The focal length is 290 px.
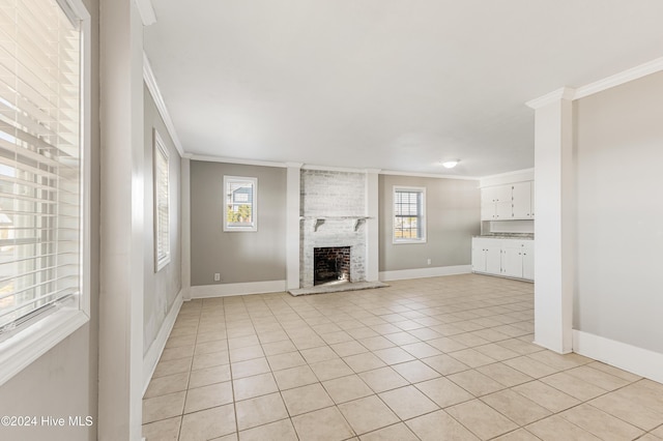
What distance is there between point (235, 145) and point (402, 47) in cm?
325

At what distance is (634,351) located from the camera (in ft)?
8.47

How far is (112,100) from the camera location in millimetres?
1485

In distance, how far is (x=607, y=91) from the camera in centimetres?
274

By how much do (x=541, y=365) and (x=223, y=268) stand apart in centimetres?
484

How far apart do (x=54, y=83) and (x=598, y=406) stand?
12.1 feet

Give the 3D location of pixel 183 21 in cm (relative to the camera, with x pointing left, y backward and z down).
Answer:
(94, -186, -126)

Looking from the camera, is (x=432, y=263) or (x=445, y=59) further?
(x=432, y=263)

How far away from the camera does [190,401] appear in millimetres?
2213

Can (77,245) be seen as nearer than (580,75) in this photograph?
Yes

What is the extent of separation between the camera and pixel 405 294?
18.5 ft

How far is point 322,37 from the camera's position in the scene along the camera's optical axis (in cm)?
203

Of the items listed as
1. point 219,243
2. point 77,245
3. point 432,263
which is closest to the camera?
point 77,245

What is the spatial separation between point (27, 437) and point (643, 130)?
428 cm

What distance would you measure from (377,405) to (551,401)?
131 centimetres

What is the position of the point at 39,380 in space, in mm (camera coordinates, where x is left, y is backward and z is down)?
(1023, -1029, 562)

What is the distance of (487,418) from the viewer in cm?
199

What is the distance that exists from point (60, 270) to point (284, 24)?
183 cm

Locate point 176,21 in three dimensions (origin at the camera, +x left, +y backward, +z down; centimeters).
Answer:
(98, -186, -126)

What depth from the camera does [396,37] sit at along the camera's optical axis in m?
2.02

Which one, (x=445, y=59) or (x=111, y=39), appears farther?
(x=445, y=59)

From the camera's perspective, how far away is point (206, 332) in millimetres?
3623

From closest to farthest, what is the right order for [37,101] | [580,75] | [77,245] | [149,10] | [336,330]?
[37,101] → [77,245] → [149,10] → [580,75] → [336,330]
